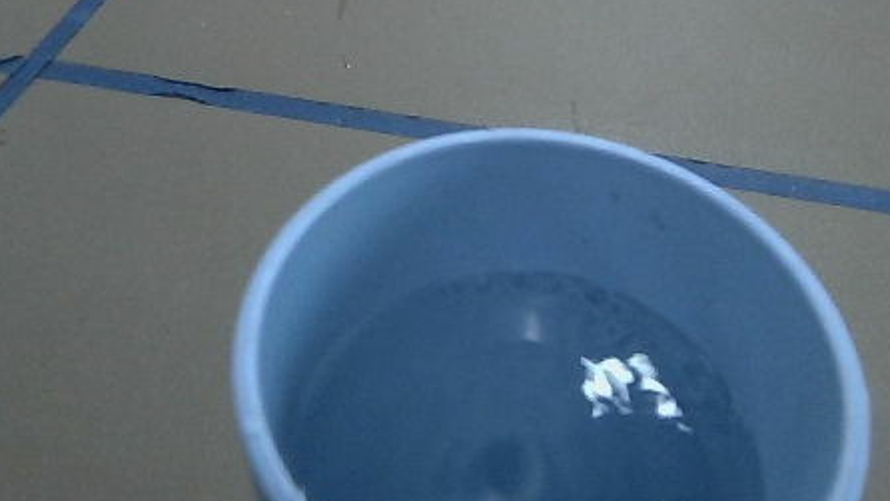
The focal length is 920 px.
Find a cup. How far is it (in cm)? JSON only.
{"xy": [539, 376], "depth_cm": 17.7}
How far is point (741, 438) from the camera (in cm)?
16.6
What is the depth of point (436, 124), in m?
0.305
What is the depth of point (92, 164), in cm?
28.6
